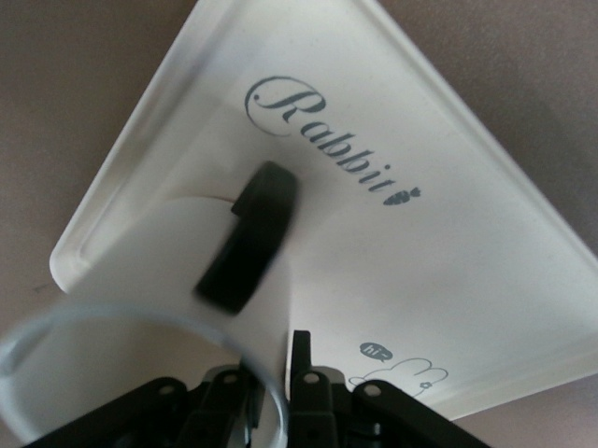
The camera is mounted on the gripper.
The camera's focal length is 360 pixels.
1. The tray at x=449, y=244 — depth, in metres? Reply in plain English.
In camera coordinates, the tray at x=449, y=244 has a depth of 0.184m.
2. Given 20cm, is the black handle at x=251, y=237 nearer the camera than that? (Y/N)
Y
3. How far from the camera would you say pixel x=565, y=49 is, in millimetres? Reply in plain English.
In camera coordinates, pixel x=565, y=49 has a depth of 127mm.
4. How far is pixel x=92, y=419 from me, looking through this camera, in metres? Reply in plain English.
Along the camera's viewing axis, pixel x=92, y=419 is 0.096m out.
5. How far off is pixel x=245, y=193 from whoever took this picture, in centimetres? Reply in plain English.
The camera sees pixel x=245, y=193 at a depth of 16.2cm.
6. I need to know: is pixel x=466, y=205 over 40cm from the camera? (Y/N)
N
